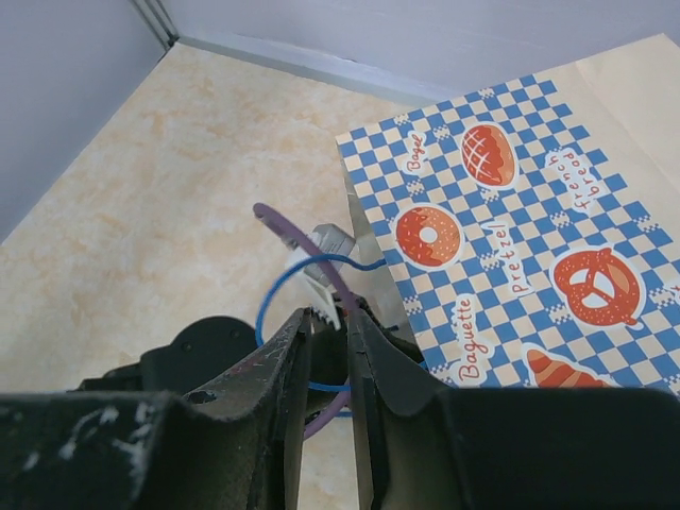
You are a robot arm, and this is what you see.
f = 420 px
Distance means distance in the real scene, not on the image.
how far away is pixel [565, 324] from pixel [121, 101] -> 29.4 in
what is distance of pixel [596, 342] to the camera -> 10.0 in
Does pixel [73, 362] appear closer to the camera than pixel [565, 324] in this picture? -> no
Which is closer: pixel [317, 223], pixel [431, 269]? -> pixel [431, 269]
